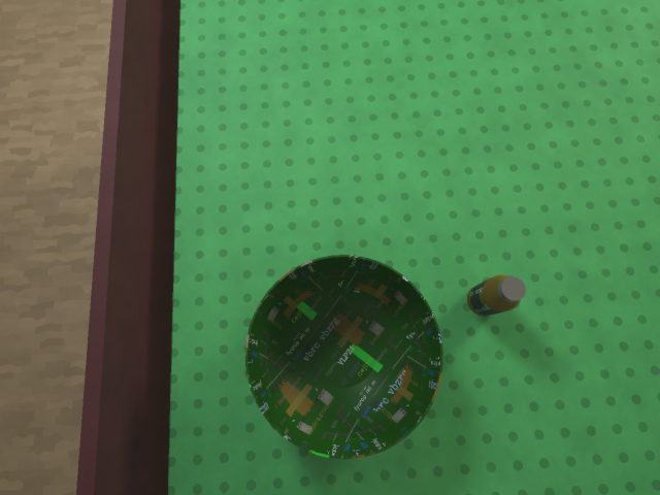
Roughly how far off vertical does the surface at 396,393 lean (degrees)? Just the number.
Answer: 43
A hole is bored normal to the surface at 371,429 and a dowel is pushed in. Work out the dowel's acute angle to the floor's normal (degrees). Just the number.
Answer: 59
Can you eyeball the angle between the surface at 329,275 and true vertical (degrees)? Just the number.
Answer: 30
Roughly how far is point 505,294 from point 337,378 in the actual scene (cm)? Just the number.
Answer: 26
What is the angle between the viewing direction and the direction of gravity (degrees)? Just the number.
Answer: 15
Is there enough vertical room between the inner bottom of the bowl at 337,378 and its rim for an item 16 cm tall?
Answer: Nope.
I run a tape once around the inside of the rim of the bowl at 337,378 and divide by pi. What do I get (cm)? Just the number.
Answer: 23
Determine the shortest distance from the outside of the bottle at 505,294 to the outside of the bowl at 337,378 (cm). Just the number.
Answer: 8
